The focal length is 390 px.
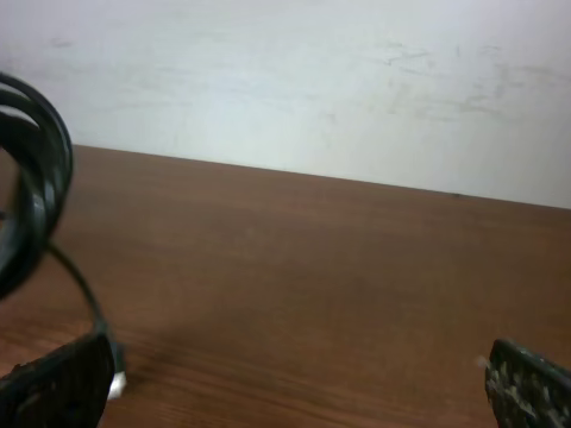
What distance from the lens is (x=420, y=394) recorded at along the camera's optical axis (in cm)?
28.3

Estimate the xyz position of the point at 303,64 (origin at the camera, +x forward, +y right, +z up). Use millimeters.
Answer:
(563, 28, 218)

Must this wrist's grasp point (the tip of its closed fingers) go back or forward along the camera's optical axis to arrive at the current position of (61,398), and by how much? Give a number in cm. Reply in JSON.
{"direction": "back", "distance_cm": 1.7}

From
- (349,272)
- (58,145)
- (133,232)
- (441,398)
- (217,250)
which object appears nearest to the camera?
(58,145)

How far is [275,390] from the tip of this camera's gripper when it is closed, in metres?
0.21

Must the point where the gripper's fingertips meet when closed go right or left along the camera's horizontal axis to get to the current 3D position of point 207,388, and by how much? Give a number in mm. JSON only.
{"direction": "left", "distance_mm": 61}

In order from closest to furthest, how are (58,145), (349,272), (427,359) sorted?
(58,145)
(427,359)
(349,272)

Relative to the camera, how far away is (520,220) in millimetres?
521

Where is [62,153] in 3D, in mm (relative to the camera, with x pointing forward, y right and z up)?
(192, -108, 29)

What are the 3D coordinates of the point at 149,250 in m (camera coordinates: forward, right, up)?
(0.437, -0.151, -0.040)

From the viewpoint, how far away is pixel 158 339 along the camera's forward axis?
1.066ft

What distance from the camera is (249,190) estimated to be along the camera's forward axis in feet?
1.90

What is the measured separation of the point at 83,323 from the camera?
0.34 meters

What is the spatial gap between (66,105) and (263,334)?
1.963ft

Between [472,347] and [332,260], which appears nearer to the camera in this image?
[472,347]

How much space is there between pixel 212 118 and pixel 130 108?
0.15 m

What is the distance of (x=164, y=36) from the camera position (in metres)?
0.60

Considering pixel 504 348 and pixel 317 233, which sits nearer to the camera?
pixel 504 348

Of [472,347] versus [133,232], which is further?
[133,232]

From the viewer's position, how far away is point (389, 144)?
0.59 meters

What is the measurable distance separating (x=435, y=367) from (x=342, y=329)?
0.268 feet

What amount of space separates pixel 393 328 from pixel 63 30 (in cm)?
67.0

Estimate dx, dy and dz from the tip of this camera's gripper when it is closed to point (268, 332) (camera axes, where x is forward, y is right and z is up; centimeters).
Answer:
(23.9, -1.9, -6.7)

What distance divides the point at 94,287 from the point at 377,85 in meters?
0.44

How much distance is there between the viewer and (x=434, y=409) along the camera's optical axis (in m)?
0.27

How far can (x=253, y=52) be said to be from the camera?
22.55 inches

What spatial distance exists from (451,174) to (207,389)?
0.47 m
